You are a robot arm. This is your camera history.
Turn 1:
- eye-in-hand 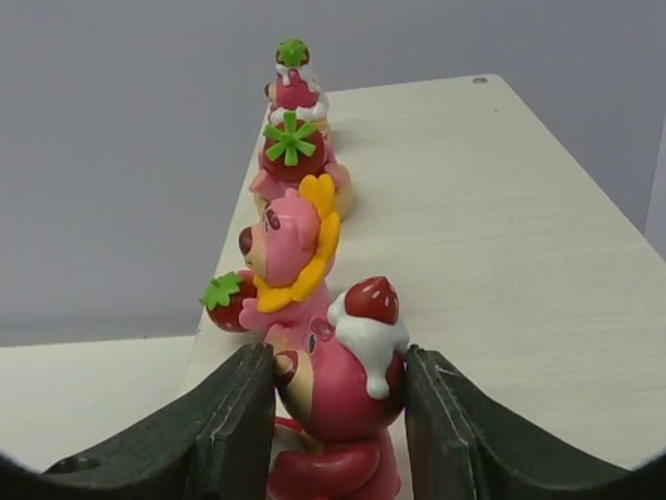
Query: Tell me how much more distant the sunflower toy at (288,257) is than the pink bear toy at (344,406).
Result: Approximately 5.6 centimetres.
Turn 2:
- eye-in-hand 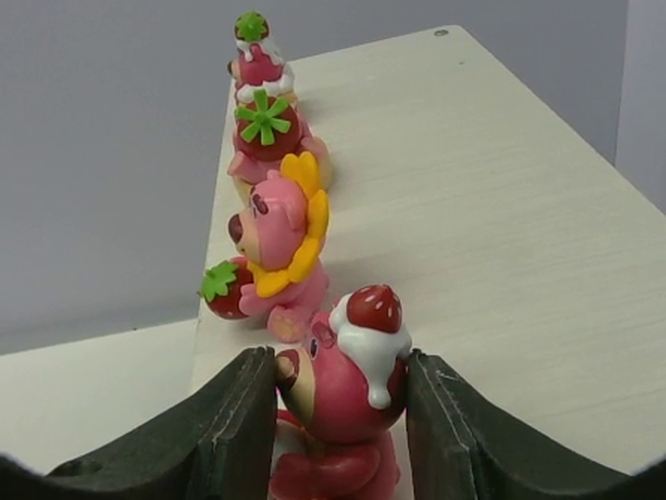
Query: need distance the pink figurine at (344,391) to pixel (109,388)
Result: 67.6 centimetres
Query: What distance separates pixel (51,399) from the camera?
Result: It's about 73.0 centimetres away.
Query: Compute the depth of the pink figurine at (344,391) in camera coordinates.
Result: I'd estimate 12.3 centimetres.
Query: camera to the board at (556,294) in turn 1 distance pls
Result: About 21.7 centimetres.
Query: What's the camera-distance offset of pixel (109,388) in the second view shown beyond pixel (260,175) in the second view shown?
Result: That's about 46.1 centimetres.
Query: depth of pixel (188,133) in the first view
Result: Around 68.6 centimetres.
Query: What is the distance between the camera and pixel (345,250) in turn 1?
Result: Its depth is about 26.6 centimetres.
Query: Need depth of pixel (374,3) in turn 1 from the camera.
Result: That's 59.3 centimetres.
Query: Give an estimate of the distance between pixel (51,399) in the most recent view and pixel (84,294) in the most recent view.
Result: About 15.7 centimetres, straight-line.
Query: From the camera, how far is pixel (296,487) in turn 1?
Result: It's about 8.2 centimetres away.
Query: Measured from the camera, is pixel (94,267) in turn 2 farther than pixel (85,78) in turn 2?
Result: Yes
